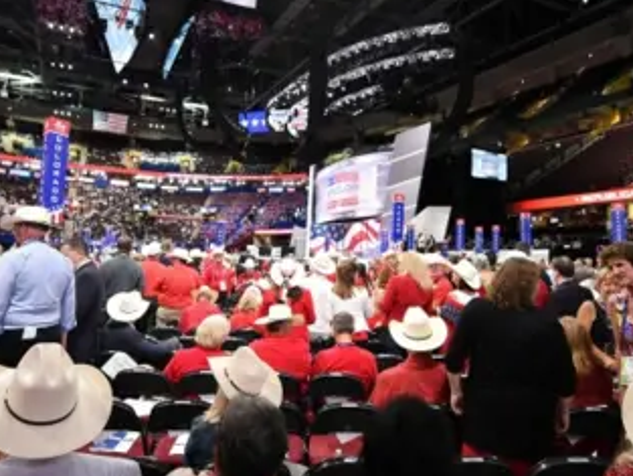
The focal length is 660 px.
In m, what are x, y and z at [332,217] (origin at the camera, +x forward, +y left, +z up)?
(23.92, -0.59, 0.75)

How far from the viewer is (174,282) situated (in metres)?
8.89

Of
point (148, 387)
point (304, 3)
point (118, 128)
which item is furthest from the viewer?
point (118, 128)

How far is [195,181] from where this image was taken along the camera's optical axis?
41.4 m

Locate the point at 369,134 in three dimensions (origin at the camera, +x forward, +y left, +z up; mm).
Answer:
(34899, -2788, 5498)

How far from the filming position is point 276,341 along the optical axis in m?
4.77

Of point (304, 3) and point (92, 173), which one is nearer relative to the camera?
point (304, 3)

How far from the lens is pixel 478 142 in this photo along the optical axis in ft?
91.9

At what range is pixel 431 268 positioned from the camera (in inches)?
326

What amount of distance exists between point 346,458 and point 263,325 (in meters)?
2.33

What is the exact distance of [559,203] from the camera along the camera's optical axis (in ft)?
88.2

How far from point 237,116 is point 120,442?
27011mm

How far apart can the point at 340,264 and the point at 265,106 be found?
22.0 metres

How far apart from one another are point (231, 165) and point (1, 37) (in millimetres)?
20155

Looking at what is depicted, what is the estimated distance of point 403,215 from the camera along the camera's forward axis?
1977 cm

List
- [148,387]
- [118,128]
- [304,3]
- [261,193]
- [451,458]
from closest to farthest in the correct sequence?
[451,458], [148,387], [304,3], [118,128], [261,193]

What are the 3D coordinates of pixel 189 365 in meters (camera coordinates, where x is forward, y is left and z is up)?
(4.33, 0.83, -0.82)

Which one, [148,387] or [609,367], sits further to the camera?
[148,387]

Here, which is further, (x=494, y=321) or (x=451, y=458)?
(x=494, y=321)

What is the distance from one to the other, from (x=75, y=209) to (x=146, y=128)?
25.2 feet

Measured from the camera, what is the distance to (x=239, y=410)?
6.14ft

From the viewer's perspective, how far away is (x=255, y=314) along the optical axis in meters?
6.92

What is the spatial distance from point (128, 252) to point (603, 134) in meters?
23.7
